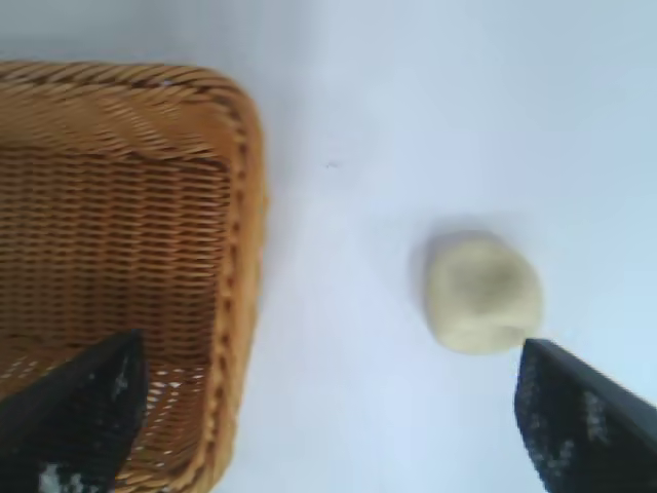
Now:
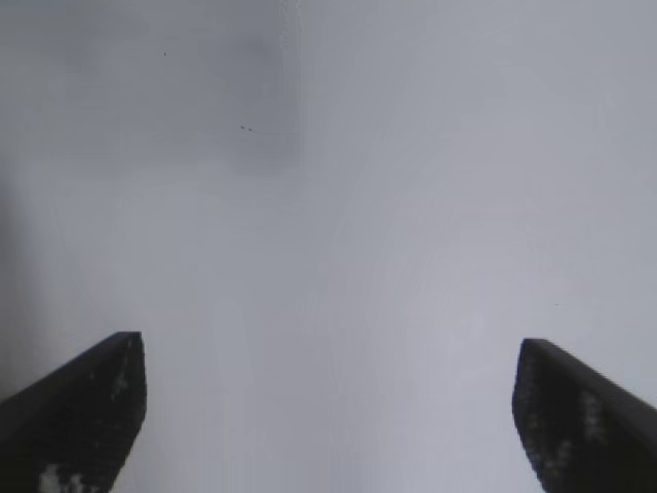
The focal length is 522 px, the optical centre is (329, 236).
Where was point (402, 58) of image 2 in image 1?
out of view
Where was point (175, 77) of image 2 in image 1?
out of view
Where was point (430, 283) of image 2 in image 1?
out of view
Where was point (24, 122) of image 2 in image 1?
out of view
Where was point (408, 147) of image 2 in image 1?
out of view
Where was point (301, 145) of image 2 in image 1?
out of view
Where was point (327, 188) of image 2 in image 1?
out of view
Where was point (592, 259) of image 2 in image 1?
out of view
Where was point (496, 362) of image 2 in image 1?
out of view
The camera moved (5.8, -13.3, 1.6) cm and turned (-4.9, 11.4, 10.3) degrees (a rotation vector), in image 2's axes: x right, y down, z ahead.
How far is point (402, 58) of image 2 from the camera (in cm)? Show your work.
Same point in image 1: out of view, so can't triangulate
Depth: about 25.1 cm
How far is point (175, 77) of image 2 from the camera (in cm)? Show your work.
Same point in image 1: out of view, so can't triangulate
Depth: about 24.9 cm
